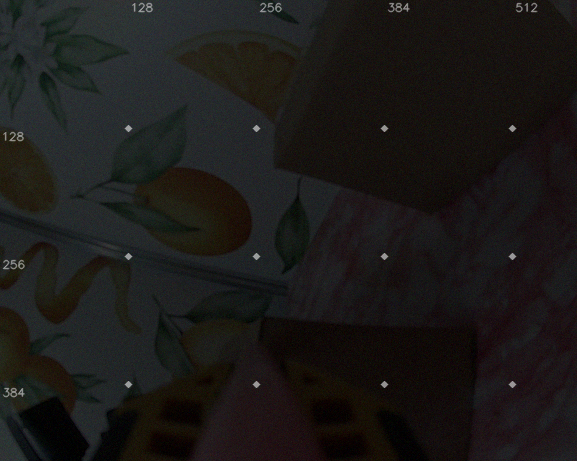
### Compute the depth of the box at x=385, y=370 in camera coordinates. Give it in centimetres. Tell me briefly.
Roughly 19.1cm.

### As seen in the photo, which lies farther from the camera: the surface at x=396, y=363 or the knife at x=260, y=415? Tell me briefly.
That's the surface at x=396, y=363.

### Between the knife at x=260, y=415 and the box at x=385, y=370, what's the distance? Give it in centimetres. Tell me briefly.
15.5cm

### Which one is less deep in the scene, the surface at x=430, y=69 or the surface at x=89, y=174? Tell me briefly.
Looks like the surface at x=430, y=69.

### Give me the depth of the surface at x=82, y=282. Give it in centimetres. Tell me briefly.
Roughly 73.2cm from the viewpoint.

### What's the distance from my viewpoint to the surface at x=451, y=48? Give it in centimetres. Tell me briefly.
It's 14.3cm away.

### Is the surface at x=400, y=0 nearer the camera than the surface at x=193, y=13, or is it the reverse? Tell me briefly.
Should be the surface at x=400, y=0.

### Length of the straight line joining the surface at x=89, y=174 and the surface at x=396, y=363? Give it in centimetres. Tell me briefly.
The distance is about 71.2cm.

